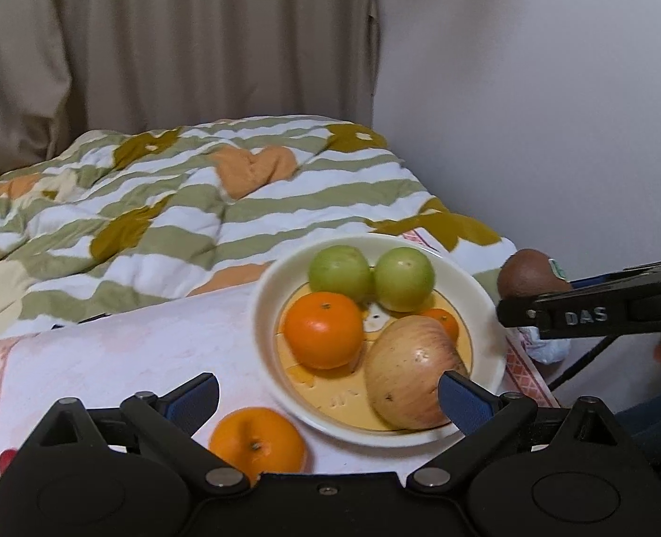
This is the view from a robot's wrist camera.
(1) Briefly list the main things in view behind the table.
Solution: A patterned bedspread, a curtain and a plain wall
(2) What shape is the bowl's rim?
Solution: Round
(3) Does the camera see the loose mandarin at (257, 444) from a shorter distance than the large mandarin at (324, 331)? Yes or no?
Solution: Yes.
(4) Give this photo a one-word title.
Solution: Fruit
